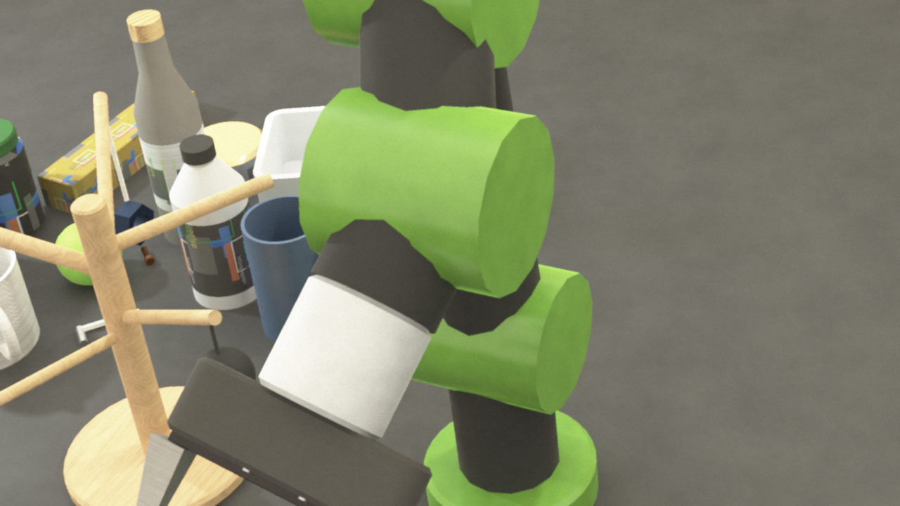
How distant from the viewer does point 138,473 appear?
4.126ft

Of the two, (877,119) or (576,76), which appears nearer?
(877,119)

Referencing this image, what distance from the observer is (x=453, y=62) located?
2.844 ft

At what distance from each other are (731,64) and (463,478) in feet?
2.271

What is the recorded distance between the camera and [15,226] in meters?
1.550

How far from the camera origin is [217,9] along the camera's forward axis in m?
1.923

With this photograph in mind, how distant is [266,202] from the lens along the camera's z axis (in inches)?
54.09

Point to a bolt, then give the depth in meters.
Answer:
[147, 256], 1.505 meters

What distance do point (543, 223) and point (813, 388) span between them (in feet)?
1.528

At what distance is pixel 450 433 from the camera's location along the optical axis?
122.6 cm

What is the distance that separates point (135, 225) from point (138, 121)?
139 millimetres

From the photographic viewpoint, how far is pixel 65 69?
1.839 metres

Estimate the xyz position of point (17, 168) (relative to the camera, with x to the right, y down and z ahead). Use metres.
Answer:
(-0.414, -0.081, 1.526)

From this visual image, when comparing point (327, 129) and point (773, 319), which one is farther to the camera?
point (773, 319)

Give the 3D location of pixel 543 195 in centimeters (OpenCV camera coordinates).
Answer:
(5.2, -3.2, 88.7)

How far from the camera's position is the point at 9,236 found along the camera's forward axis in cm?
116.5

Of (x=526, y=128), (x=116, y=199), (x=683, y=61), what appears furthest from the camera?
(x=683, y=61)

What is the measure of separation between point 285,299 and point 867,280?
1.649ft
